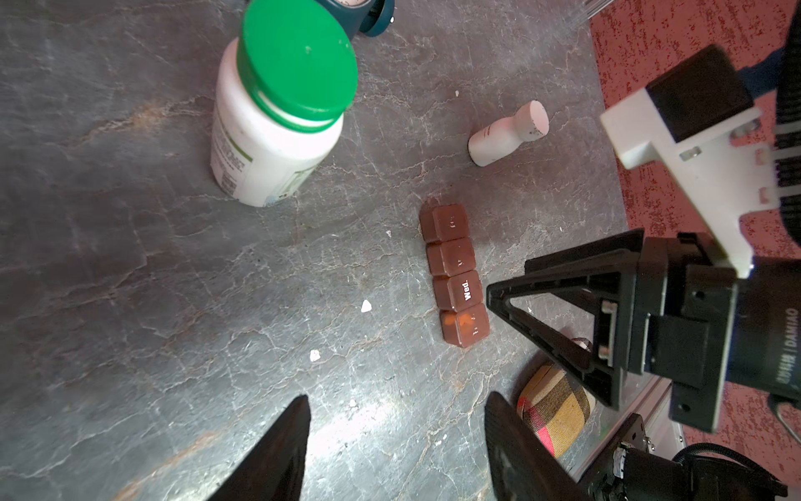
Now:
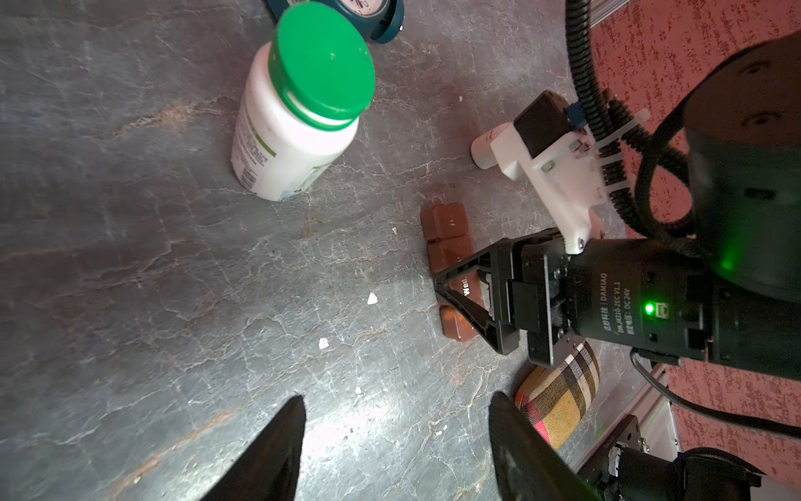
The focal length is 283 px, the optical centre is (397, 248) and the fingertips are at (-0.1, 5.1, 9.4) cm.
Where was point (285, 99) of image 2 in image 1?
[257, 99]
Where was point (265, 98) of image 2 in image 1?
[236, 99]
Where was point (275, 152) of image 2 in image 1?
[251, 156]
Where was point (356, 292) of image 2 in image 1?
[349, 300]
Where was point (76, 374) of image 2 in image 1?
[43, 401]
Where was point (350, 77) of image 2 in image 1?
[329, 73]
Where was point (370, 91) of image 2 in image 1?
[352, 88]
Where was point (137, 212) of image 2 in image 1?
[108, 224]
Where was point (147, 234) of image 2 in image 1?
[120, 246]
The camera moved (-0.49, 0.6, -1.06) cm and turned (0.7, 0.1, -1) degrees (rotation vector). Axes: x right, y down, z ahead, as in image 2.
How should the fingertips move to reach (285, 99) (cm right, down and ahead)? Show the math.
In image 1: (257, 99)
Lens distortion: small
Corrected for the turn = (257, 99) rotated by (-0.7, -0.1, 1) degrees = (260, 101)
Parallax in x = 260 - 285 = -25 px
Pixels from centre = 260 - 397 = -137 px
Depth = (focal length * move right - pixels from centre * move ahead) / parallax = (283 * (-0.49) - (-137) * (-1.06)) / (-25) = (-138.67 - 145.22) / (-25) = -283.89 / (-25) = 11.4 cm
Right of the camera: about -4.5 cm
Down from the camera: about -5.6 cm
From the fingertips = (right, down, depth) - fingertips = (-4.5, -5.6, 11.4) - (-0.1, 5.1, 9.4) = (-4.4, -10.7, 2.0) cm
Is that point where the fingertips would close? no
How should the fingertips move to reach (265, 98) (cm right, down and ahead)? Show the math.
In image 1: (236, 99)
Lens distortion: small
Corrected for the turn = (236, 99) rotated by (-0.7, -0.1, 1) degrees = (239, 100)
Parallax in x = 239 - 265 = -26 px
Pixels from centre = 239 - 397 = -158 px
Depth = (focal length * move right - pixels from centre * move ahead) / parallax = (283 * (-0.49) - (-158) * (-1.06)) / (-26) = (-138.67 - 167.48) / (-26) = -306.15 / (-26) = 11.8 cm
Right of the camera: about -5.5 cm
Down from the camera: about -5.9 cm
From the fingertips = (right, down, depth) - fingertips = (-5.5, -5.9, 11.8) - (-0.1, 5.1, 9.4) = (-5.4, -11.0, 2.4) cm
Is that point where the fingertips would close? no
